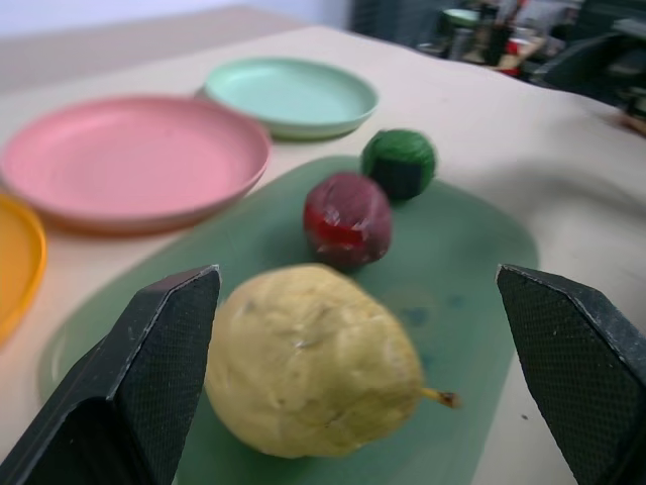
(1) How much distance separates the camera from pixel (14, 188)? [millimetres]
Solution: Roughly 262 millimetres.
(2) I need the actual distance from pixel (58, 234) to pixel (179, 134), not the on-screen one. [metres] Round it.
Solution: Roughly 0.15 metres.
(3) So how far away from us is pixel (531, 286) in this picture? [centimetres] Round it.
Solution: Roughly 9 centimetres.
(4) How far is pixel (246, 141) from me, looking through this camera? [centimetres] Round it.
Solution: Roughly 36 centimetres.
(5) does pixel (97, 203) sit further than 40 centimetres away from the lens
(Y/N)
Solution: N.
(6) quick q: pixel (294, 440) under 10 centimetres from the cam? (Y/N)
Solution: N.
